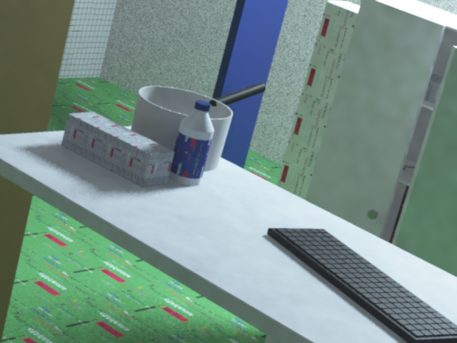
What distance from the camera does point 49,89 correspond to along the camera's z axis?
122.71 inches

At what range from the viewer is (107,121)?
2600mm

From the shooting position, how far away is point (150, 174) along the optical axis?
2487 millimetres

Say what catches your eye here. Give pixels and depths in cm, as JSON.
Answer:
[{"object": "bottle", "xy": [192, 146], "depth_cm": 253.9}]

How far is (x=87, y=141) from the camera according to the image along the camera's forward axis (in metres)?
2.558

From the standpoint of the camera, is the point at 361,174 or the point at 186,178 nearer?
the point at 186,178

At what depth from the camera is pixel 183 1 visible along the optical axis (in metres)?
6.034

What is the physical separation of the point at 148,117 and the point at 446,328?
80.5cm

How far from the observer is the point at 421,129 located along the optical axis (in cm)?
372.4

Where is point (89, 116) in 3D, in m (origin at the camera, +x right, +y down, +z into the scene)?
(-0.276, -0.108, 2.597)

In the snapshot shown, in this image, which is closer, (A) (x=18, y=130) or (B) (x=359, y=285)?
(B) (x=359, y=285)

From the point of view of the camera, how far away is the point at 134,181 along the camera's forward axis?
249.4 cm

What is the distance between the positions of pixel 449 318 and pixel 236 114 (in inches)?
105.48

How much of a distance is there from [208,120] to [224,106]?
21.7 centimetres

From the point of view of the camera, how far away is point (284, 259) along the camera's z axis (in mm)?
2307

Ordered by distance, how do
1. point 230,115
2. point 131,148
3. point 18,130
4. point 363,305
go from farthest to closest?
point 18,130, point 230,115, point 131,148, point 363,305

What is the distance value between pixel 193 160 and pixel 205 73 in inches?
136.47

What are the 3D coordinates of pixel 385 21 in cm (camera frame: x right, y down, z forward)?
(42.1, -40.3, 351.0)
